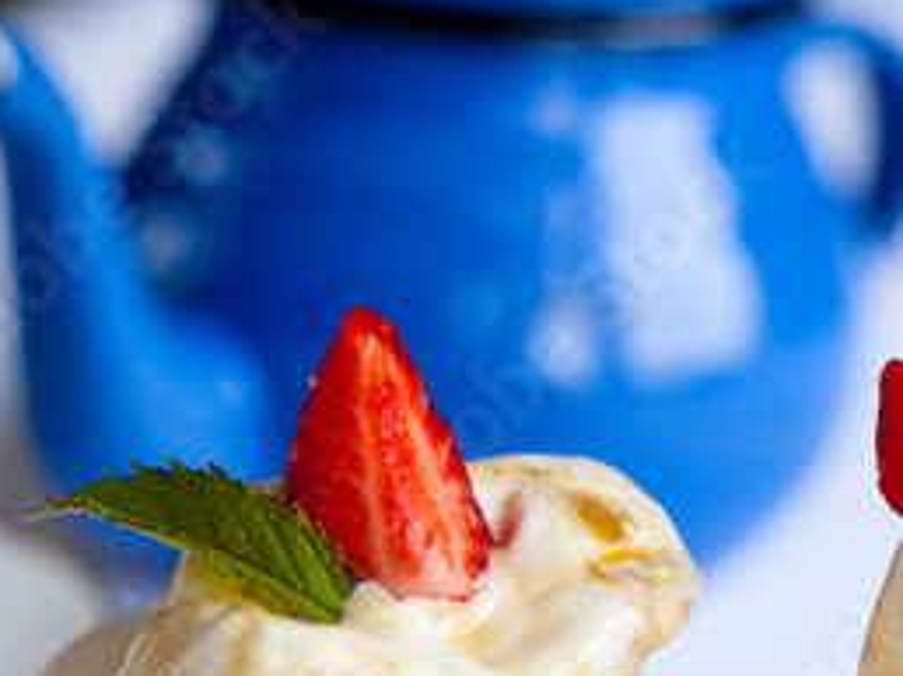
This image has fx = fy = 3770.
Q: Determine whether the red strawberry at pixel <386, 471> is wider than 0.05m.
[a] Yes
[b] No
A: b
Q: How far is the red strawberry at pixel <386, 471> from the teapot spout at pixel <92, 285>?
[a] 0.10m
[b] 0.36m
[c] 0.67m
[d] 0.19m
A: d
Q: The red strawberry at pixel <386, 471>: how long?
[a] 0.03m
[b] 0.02m
A: a
Q: Which sits closer to the camera, the red strawberry at pixel <386, 471> or the teapot spout, in this frame?
[a] the red strawberry
[b] the teapot spout
A: a
